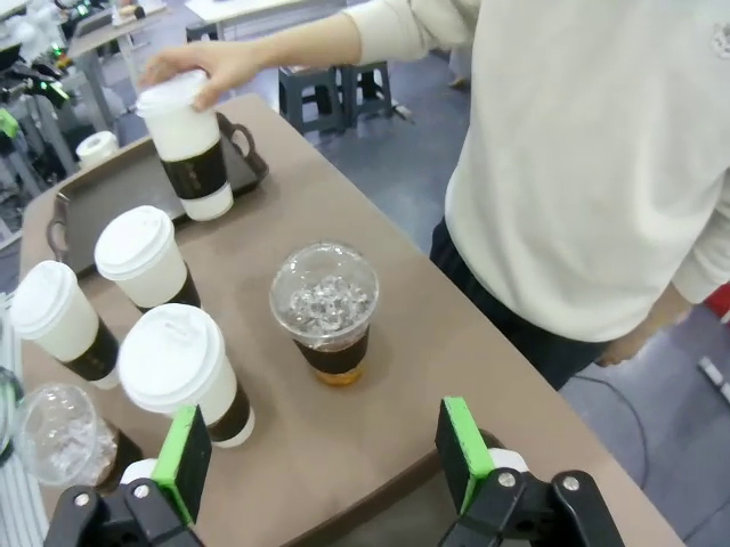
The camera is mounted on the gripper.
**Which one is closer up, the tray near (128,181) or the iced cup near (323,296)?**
The iced cup is the nearer one.

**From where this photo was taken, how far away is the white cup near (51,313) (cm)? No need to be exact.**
The camera is 31 cm from the white cup near (51,313).

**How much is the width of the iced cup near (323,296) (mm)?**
roughly 83 mm

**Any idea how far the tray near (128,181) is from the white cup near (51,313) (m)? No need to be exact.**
I get 0.46 m.

